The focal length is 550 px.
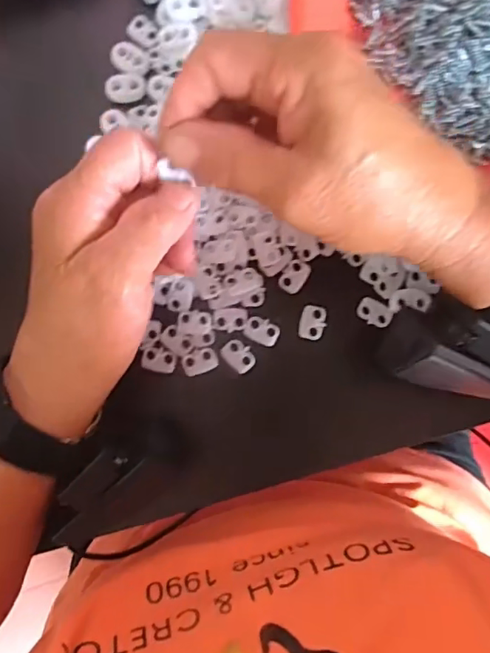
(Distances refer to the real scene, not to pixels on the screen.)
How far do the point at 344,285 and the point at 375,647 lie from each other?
181 mm

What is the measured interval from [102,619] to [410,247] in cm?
21.2

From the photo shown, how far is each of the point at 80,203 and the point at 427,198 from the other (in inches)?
5.25

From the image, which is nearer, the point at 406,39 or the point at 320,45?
the point at 320,45

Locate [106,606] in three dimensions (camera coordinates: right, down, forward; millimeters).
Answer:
(-65, 132, 250)

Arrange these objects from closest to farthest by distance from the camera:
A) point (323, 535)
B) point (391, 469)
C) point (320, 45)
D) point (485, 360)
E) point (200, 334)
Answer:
point (320, 45)
point (485, 360)
point (323, 535)
point (200, 334)
point (391, 469)

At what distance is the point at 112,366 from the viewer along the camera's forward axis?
22.7 cm

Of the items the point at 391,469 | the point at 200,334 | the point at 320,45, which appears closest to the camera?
the point at 320,45

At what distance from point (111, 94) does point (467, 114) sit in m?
0.199

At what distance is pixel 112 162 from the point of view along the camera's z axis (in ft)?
0.733

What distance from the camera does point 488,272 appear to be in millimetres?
222

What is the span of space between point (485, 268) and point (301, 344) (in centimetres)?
11.2

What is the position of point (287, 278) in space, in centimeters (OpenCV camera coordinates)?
(2.4, -2.6, 31.1)

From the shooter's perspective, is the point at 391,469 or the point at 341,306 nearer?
the point at 341,306

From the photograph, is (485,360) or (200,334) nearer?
(485,360)

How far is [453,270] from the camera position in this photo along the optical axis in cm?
22.6

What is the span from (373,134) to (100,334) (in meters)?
0.126

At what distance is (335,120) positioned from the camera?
19.7 centimetres

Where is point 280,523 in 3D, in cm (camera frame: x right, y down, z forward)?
(1.9, 10.8, 29.4)

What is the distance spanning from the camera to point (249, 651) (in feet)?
0.703

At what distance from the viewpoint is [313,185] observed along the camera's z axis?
205 mm

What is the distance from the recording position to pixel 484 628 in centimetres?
20.4

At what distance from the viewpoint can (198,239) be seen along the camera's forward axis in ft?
1.017
